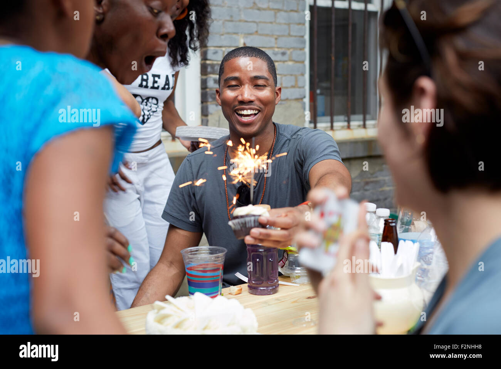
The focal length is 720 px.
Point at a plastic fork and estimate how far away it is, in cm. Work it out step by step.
Location: (247, 280)
Edge pixels: (235, 275), (298, 285)
Apparent size = sqrt((298 - 235)^2 + (285 - 275)^2) = 64 px
Real size: about 14.3 cm
Distance = focal length * real size / apparent size = 720 * 14.3 / 64 = 160.9 cm
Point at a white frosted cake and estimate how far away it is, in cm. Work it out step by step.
Location: (200, 316)
Edge pixels: (147, 315), (255, 317)
Apparent size = sqrt((255 - 147)^2 + (317 - 315)^2) = 108 px
Real size: about 17.9 cm
Distance = focal length * real size / apparent size = 720 * 17.9 / 108 = 119.3 cm
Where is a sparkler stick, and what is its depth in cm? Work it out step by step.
Location: (252, 175)
Edge pixels: (251, 204), (253, 137)
Apparent size = sqrt((253 - 251)^2 + (204 - 137)^2) = 67 px
Real size: about 16.1 cm
Distance = focal length * real size / apparent size = 720 * 16.1 / 67 = 173.0 cm
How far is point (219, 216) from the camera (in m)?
1.771
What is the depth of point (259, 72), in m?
1.875
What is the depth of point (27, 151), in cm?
85.9
